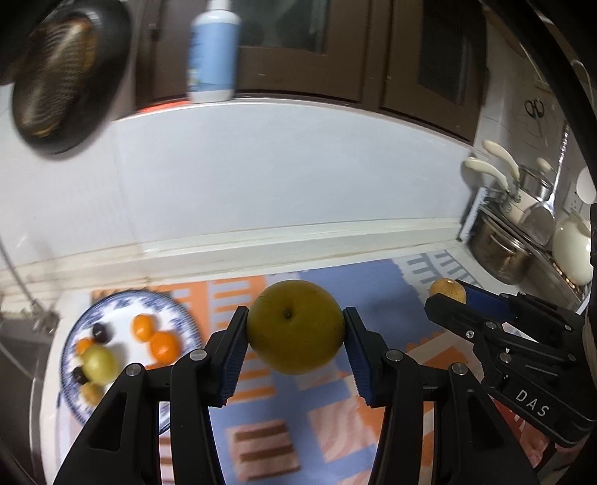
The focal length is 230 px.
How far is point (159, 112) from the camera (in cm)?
19.6
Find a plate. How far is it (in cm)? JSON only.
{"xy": [116, 310], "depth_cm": 24.6}
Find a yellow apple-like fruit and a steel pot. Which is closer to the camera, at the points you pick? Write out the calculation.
Yellow apple-like fruit: at (295, 322), depth ≈ 10.0 cm
Steel pot: at (488, 243), depth ≈ 40.0 cm
Comparison: 10.0 < 40.0
Closer: yellow apple-like fruit
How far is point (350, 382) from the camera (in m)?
0.223
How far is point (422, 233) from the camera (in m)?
0.448
